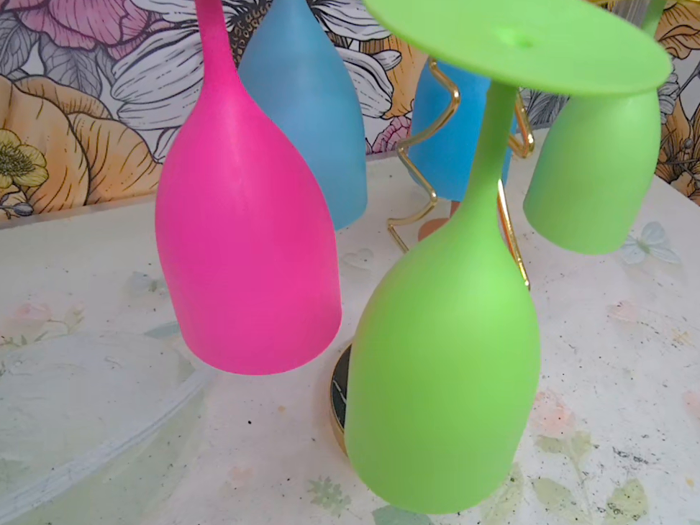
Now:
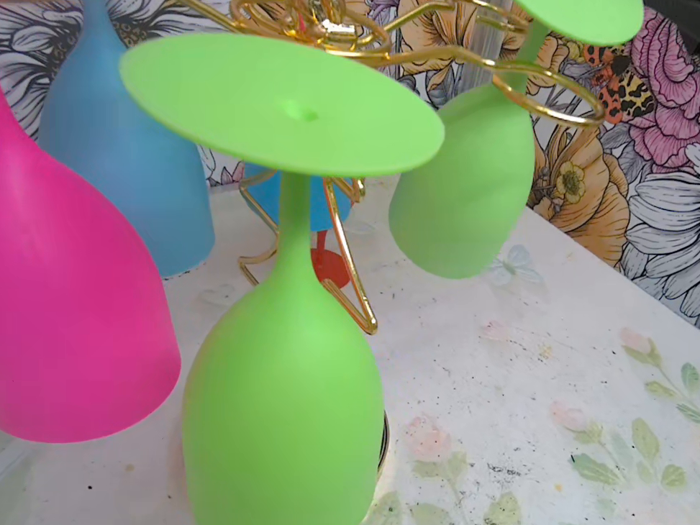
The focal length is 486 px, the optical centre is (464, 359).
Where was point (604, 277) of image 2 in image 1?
out of view
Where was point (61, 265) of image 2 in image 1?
[261, 207]
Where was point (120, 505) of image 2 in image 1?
[273, 441]
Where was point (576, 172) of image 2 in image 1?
out of view
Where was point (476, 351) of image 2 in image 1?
[604, 330]
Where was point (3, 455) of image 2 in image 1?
[184, 386]
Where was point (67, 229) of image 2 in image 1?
[268, 174]
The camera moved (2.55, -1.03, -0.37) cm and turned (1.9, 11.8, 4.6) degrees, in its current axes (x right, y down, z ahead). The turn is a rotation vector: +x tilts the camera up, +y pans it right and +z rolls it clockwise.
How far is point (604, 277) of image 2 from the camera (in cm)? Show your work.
Same point in image 1: out of view, so can't triangulate
Depth by eye ~ 72.7 cm
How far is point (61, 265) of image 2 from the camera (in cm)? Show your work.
Same point in image 1: (261, 207)
Lens distortion: small, but non-square pixels can throw off triangulation
Depth by eye ~ 18.1 cm
